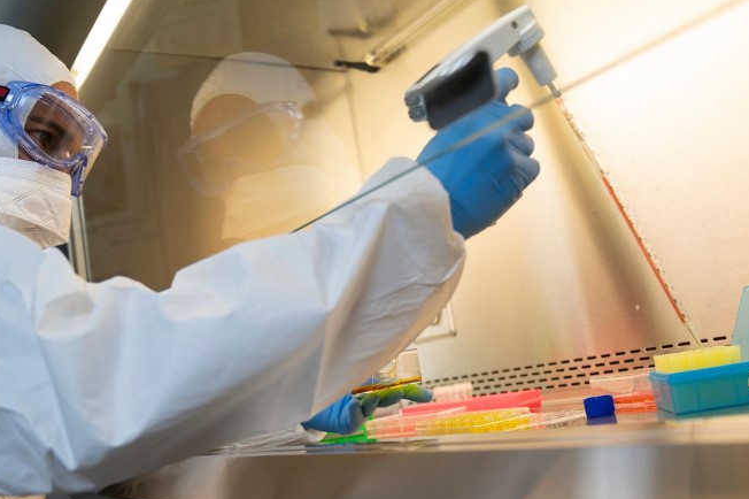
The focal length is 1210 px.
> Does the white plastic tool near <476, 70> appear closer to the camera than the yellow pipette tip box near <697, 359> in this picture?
Yes
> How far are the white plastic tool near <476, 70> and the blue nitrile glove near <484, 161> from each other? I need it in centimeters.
The distance is about 12.7 cm.
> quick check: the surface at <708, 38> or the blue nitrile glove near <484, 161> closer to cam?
It's the blue nitrile glove near <484, 161>.
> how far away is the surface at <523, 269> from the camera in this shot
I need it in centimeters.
That's 163.6 cm.
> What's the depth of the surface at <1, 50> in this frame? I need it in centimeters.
Roughly 142.9 cm.
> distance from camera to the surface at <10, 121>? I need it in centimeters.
It's about 137.8 cm away.
